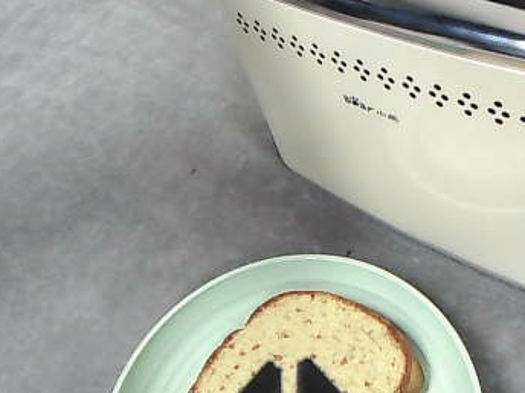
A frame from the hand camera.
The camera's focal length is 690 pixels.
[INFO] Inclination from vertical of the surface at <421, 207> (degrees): 2
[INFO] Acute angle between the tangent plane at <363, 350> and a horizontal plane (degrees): 6
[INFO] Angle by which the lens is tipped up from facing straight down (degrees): 43
